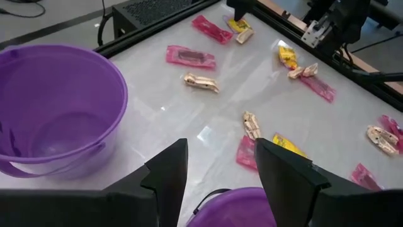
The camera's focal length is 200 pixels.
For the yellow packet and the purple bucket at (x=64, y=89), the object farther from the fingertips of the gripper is the yellow packet.
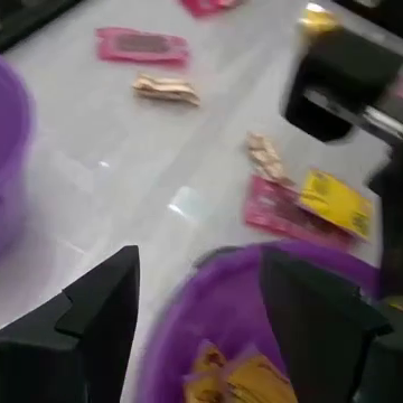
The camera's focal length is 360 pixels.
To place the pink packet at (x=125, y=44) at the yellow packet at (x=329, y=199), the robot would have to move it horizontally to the right in the image.
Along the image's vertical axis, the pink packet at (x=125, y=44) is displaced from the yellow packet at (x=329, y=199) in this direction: up.
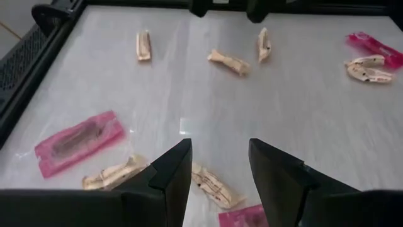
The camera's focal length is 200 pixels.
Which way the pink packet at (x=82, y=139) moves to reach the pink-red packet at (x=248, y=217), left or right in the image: right.
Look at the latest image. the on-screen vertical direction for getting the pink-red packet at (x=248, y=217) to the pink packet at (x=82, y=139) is up
